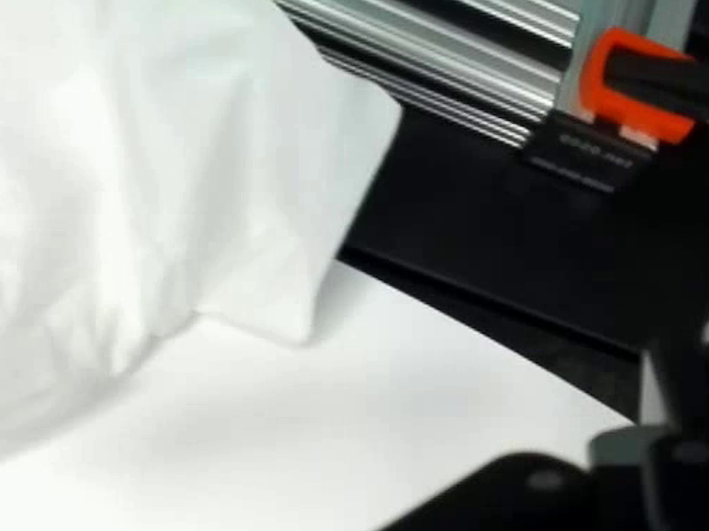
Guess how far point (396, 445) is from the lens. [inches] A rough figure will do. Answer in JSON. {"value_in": 13}
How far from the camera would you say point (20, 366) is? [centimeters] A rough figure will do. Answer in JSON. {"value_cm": 30}
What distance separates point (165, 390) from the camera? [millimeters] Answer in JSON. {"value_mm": 326}
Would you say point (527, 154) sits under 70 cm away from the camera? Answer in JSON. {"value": true}
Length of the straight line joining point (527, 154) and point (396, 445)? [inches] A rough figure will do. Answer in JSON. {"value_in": 4}
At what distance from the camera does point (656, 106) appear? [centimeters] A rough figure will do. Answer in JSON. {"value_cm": 32}
